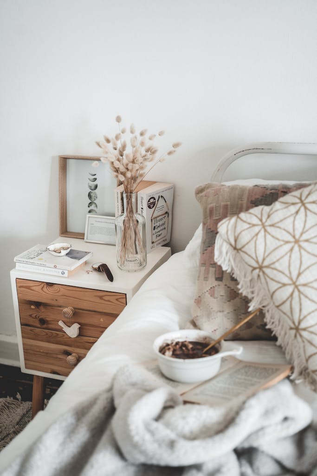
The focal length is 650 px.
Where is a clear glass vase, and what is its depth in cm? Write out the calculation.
Pixel: (131, 236)
Edge pixels: (129, 194), (132, 271)
Apparent size = √((132 − 129)² + (271 − 194)²) = 77 px
True size ≈ 21.5 cm
Distance = focal length × true size ÷ apparent size = 650 × 21.5 ÷ 77 = 181.5 cm
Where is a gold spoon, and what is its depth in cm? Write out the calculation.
Pixel: (232, 329)
Edge pixels: (202, 352), (260, 308)
Apparent size = √((260 − 202)² + (352 − 308)²) = 73 px
True size ≈ 14.2 cm
Distance = focal length × true size ÷ apparent size = 650 × 14.2 ÷ 73 = 126.4 cm
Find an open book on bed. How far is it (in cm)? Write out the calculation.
Pixel: (232, 376)
Edge pixels: (162, 383), (291, 366)
Apparent size = √((291 − 162)² + (383 − 366)²) = 130 px
True size ≈ 24.5 cm
Distance = focal length × true size ÷ apparent size = 650 × 24.5 ÷ 130 = 122.5 cm
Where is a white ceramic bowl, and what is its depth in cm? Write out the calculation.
Pixel: (194, 364)
Edge pixels: (158, 358), (240, 353)
Apparent size = √((240 − 158)² + (358 − 353)²) = 82 px
True size ≈ 15.6 cm
Distance = focal length × true size ÷ apparent size = 650 × 15.6 ÷ 82 = 123.7 cm
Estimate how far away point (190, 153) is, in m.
1.937
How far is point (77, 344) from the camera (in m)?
1.834
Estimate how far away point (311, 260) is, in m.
1.260
